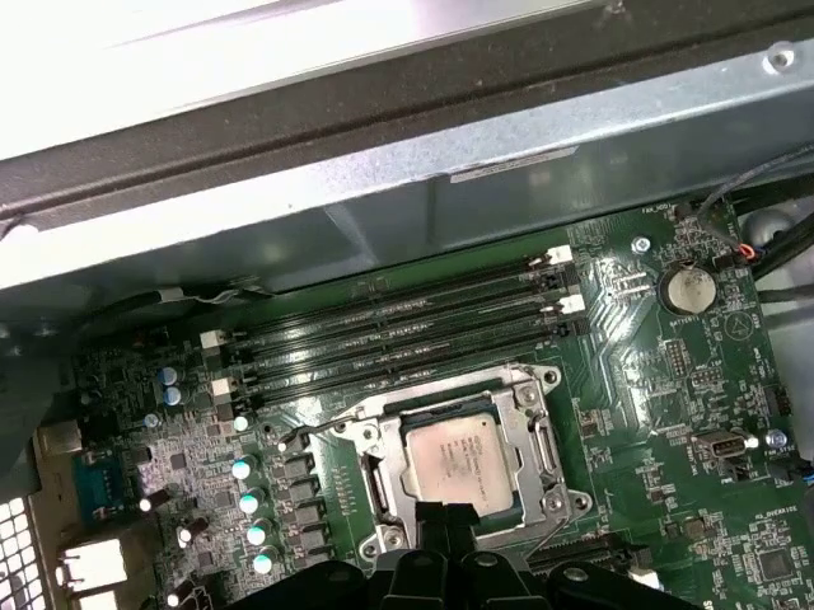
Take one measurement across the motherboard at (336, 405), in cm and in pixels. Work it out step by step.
Actual size ≈ 30.6 cm
Endpoints: (78, 405), (787, 405)
Size in pixels = 787 - 78 = 709 px
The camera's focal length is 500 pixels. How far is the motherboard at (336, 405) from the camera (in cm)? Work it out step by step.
Depth = focal length × actual size / size in pixels = 500 × 30.6 / 709 = 21.6 cm
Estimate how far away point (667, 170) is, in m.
0.160
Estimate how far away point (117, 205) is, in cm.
7.5
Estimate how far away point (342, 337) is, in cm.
22.1
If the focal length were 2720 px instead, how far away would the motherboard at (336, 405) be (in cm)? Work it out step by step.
Depth = focal length × actual size / size in pixels = 2720 × 30.6 / 709 = 117.4 cm
